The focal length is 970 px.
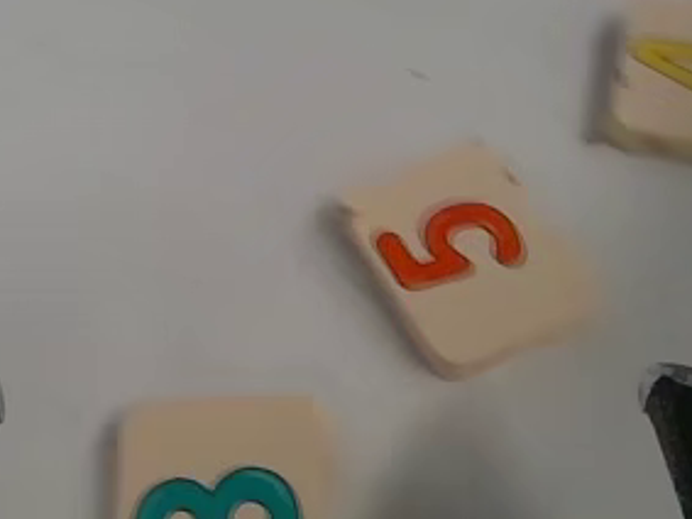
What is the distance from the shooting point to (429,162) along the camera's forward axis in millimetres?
164

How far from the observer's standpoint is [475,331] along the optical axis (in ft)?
0.472

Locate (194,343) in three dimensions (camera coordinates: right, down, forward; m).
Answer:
(-0.023, 0.013, 0.142)

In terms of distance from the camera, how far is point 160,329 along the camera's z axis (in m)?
0.143

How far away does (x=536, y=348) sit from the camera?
14.5cm

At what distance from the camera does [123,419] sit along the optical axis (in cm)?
13.3

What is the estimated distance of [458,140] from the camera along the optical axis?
17.1cm

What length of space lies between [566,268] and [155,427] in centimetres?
6.8

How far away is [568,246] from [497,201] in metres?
0.013

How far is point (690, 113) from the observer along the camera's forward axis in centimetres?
17.3

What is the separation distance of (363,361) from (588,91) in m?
0.072

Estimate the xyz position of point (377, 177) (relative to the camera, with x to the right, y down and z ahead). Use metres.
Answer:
(0.005, -0.013, 0.161)

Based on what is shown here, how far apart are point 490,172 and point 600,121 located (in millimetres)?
26

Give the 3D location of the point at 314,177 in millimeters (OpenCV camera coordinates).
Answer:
(-5, -14, 164)

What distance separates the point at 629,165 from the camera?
16.9 centimetres

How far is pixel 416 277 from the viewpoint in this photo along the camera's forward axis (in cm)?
14.7
